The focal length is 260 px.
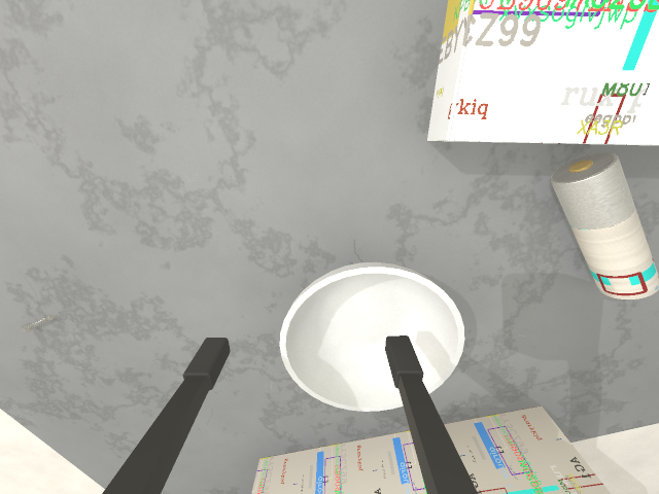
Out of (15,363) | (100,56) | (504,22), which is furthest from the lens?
(15,363)

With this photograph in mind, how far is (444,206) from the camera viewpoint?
12.6 centimetres

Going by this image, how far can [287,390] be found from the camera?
0.573ft

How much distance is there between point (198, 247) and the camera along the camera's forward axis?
13.6cm

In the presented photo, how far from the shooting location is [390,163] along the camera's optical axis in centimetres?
11.9

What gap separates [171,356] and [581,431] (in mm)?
290

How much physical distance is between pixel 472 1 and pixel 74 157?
0.172 meters

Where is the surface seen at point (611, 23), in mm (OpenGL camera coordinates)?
(88, 70, -81)

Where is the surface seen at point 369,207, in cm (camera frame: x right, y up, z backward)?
(1.9, 1.9, -12.6)

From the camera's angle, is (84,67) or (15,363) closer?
(84,67)

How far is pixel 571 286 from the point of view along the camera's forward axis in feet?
0.463

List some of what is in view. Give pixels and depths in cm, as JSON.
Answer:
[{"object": "bolt", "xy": [32, 325], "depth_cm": 15.3}, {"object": "bowl", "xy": [357, 329], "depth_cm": 15.0}, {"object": "battery", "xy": [607, 225], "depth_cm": 10.8}]

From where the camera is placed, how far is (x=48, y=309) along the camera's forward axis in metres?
0.153

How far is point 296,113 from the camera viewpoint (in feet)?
0.366

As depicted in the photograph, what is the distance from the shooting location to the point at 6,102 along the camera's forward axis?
11.2cm

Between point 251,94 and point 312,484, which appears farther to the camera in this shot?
point 312,484

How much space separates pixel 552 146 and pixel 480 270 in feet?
0.212

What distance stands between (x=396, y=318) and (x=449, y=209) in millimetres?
66
